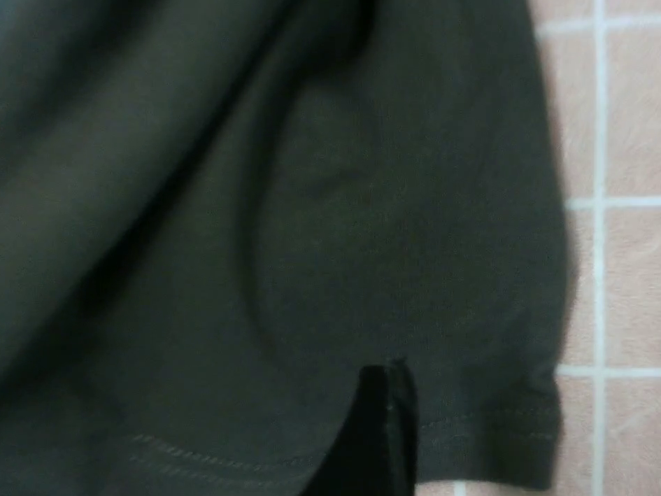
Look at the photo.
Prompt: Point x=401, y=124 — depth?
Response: 7.3in from the camera.

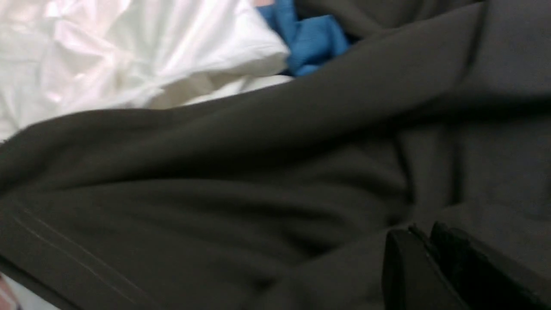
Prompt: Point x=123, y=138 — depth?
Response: 10.4in from the camera.

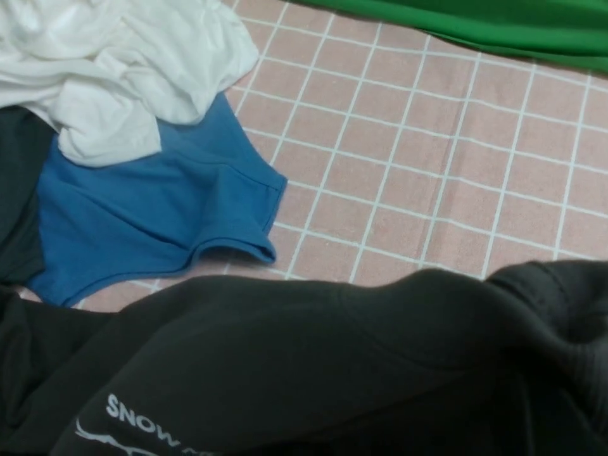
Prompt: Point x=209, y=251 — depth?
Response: 18.3in from the camera.

